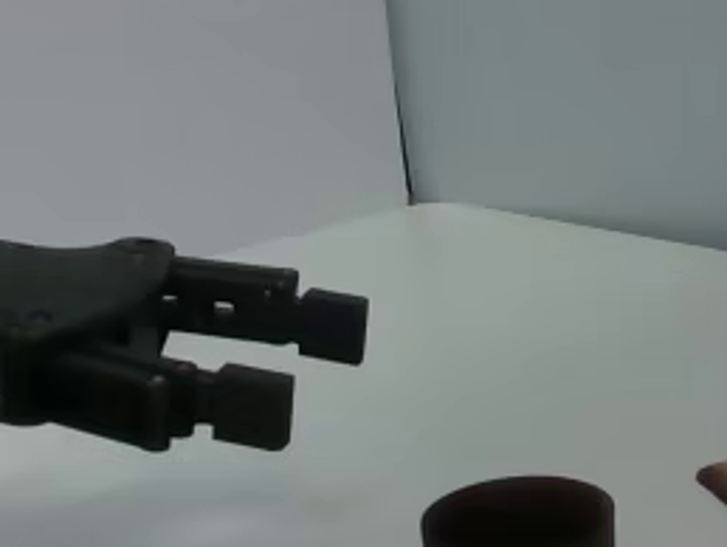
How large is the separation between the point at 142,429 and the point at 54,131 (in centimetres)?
44.6

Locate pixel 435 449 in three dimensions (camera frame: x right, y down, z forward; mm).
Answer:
(25, 61, 588)

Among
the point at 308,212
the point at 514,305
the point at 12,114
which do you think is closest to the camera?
the point at 514,305

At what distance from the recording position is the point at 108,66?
0.866 m

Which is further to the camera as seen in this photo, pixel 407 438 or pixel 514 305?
pixel 514 305

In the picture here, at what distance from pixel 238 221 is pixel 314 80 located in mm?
89

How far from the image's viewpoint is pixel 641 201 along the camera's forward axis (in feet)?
2.788

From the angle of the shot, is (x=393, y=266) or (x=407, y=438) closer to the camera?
(x=407, y=438)

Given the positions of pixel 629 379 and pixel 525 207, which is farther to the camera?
pixel 525 207

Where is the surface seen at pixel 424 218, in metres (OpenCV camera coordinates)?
(0.033, -0.030, 0.940)

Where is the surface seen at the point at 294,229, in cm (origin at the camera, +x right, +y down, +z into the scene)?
(-3.8, -2.4, 94.4)

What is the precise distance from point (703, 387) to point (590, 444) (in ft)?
0.207

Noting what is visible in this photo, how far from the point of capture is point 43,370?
0.439 meters

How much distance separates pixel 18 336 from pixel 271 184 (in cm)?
50.7

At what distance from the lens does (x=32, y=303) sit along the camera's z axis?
17.57 inches

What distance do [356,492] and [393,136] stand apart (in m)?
0.440

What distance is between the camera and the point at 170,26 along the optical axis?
88.2cm

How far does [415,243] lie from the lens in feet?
2.928

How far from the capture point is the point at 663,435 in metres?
0.576

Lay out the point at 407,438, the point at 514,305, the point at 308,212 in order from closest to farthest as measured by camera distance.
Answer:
the point at 407,438 → the point at 514,305 → the point at 308,212

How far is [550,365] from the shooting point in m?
0.663

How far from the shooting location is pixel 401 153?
3.211 feet

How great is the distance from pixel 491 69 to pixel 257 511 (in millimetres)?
416
